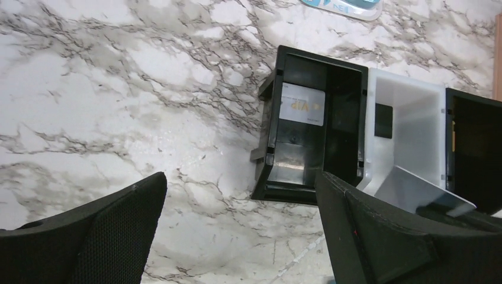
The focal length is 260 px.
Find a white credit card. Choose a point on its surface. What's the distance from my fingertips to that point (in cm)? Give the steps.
Where the fingertips would meet: pixel (240, 177), depth ≈ 14.9 cm
White credit card: pixel (302, 100), depth ≈ 37.5 cm
Ahead = object depth - fingertip depth = 37.5 - 14.9 = 22.6 cm
Right of the fingertips ≈ 7.8 cm
Down from the fingertips ≈ -8.4 cm
Straight-line distance = √(ahead² + right² + down²) = √(22.6² + 7.8² + (-8.4)²) = 25.3 cm
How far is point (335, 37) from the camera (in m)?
0.407
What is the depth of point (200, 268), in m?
0.317
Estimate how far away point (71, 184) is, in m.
0.295
